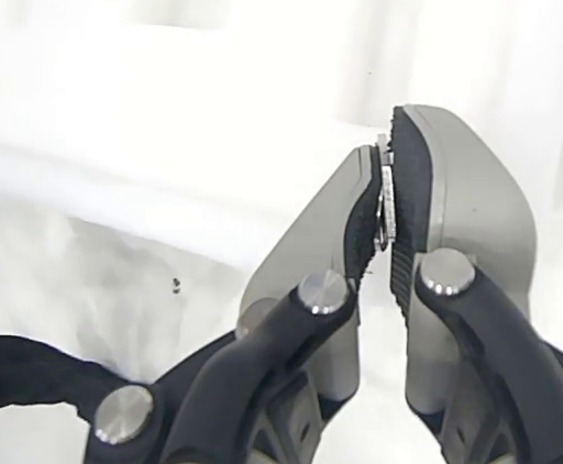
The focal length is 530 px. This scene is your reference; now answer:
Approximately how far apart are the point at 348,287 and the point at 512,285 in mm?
29

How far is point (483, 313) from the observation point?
77mm

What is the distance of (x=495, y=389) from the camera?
0.071 m

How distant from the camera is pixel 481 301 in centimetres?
7.8

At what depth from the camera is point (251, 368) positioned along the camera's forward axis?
2.99 inches

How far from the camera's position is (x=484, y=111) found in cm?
16.2

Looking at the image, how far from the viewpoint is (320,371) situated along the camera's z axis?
8.4 centimetres

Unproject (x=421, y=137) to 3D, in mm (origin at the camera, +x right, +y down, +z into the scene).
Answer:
(25, -17, 95)

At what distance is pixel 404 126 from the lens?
103 millimetres

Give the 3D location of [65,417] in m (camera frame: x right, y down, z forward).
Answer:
(-0.149, 0.127, 0.426)

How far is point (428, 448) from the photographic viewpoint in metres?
0.251

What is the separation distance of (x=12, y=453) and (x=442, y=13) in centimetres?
47.7

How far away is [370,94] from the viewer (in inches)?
8.06

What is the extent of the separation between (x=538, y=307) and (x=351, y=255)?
0.142 m

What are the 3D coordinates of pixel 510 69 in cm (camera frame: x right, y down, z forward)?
(7.1, -5.1, 15.4)
